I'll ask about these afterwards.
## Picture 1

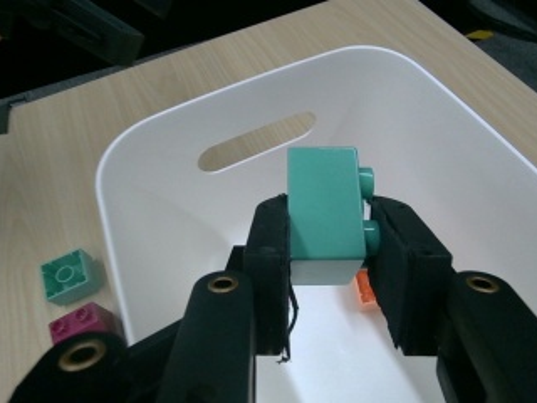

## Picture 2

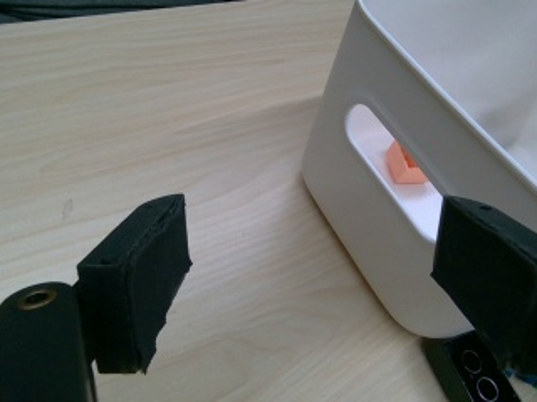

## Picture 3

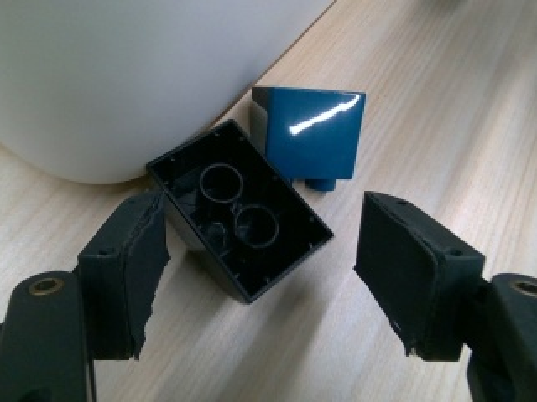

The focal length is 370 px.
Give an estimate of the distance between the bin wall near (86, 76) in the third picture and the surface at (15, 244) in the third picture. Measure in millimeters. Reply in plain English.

A straight line from the bin wall near (86, 76) in the third picture to the surface at (15, 244) in the third picture would be 67 mm long.

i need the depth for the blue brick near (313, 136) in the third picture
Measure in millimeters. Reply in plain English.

The picture puts the blue brick near (313, 136) in the third picture at a depth of 120 mm.

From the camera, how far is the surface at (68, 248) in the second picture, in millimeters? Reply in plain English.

From the lens, the surface at (68, 248) in the second picture is about 234 mm away.

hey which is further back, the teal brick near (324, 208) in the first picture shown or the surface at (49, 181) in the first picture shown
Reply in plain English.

Between the teal brick near (324, 208) in the first picture shown and the surface at (49, 181) in the first picture shown, the object deeper in the scene is the surface at (49, 181) in the first picture shown.

